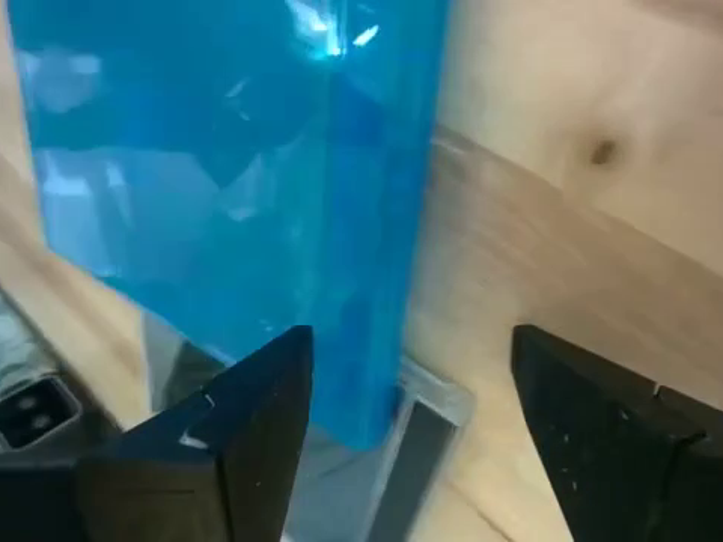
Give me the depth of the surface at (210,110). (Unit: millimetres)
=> Maybe 133 mm.
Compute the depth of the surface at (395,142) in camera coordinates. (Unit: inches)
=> Looks like 4.1 in.
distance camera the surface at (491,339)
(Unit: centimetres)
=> 11.2 cm.
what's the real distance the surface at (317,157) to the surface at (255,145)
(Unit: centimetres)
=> approx 2.0 cm
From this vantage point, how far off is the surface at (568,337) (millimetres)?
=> The depth is 101 mm.
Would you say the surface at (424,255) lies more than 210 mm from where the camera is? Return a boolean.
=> False
